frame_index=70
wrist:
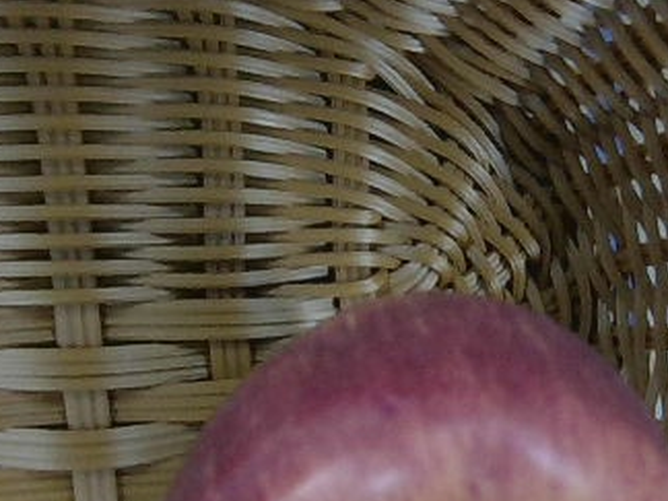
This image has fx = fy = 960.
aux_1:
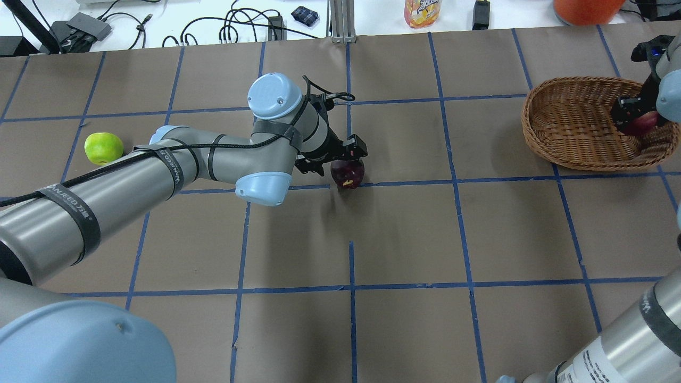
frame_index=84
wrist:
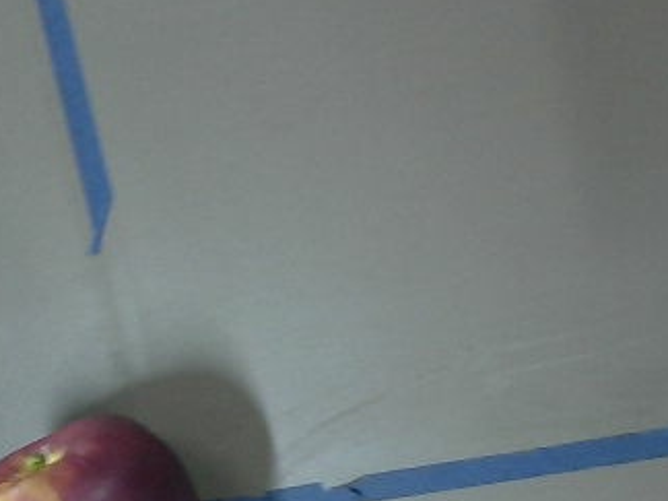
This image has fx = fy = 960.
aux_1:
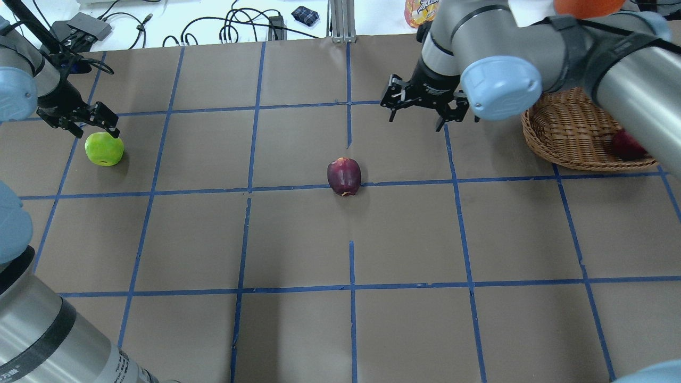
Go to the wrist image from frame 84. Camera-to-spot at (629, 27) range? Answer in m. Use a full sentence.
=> The spot at (629, 27) lies at roughly 0.299 meters from the camera.
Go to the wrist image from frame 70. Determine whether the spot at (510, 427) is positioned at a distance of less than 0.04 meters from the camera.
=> no
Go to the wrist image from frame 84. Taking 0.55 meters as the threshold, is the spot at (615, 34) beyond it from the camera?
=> no
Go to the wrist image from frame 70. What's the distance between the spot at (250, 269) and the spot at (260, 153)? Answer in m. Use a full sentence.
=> The actual distance between the spot at (250, 269) and the spot at (260, 153) is close to 0.025 meters.
